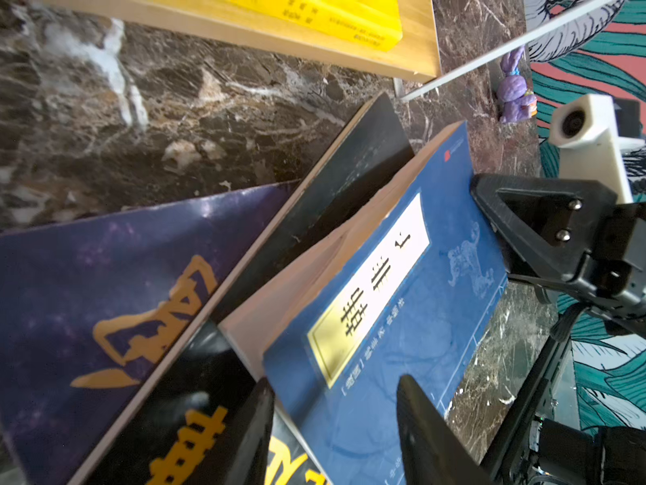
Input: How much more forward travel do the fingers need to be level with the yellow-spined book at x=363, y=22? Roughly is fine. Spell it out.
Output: four inches
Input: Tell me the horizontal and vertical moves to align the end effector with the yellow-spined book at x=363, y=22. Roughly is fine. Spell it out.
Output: one inch to the right and five inches up
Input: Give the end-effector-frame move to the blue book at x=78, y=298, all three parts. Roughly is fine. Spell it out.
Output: three inches to the left, two inches up and zero inches back
